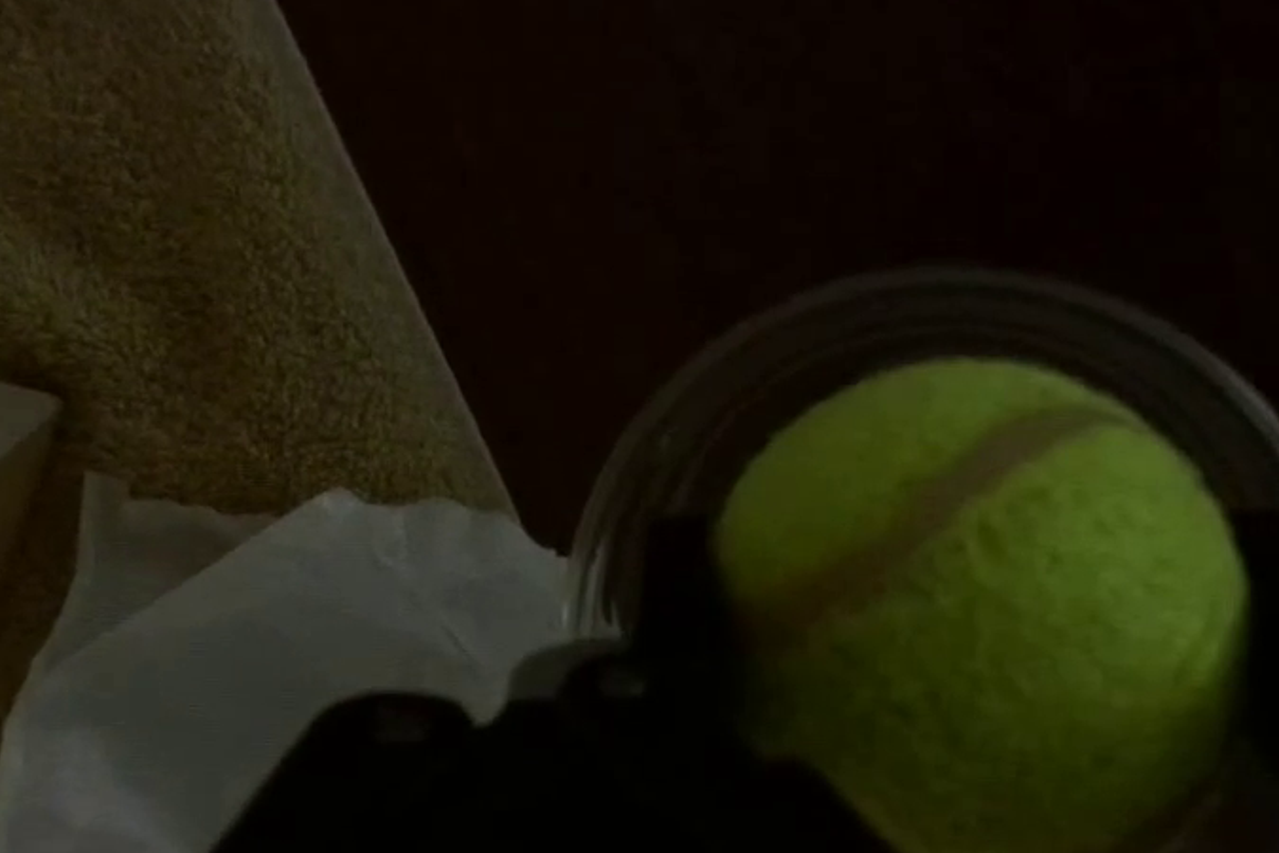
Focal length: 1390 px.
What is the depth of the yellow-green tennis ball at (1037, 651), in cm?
14.4
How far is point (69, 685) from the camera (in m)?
0.27
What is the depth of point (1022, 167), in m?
0.26
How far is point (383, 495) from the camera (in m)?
0.28
